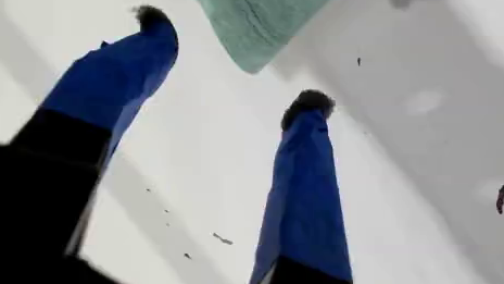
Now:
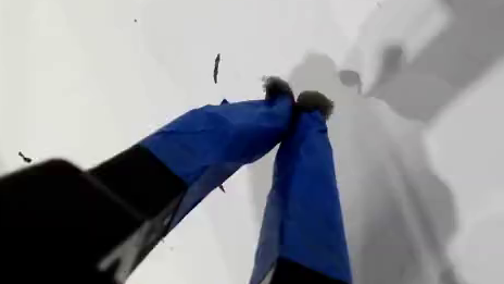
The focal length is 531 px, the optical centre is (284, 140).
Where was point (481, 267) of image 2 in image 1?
out of view
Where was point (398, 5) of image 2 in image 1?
out of view
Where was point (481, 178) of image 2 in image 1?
out of view
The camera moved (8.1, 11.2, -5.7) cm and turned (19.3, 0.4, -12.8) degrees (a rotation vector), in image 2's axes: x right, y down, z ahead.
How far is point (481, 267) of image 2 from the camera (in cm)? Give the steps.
In image 1: out of view, so can't triangulate
Depth by eye ≈ 15.5 cm
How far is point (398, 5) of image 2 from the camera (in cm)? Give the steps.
In image 1: out of view, so can't triangulate
Depth by eye ≈ 15.8 cm
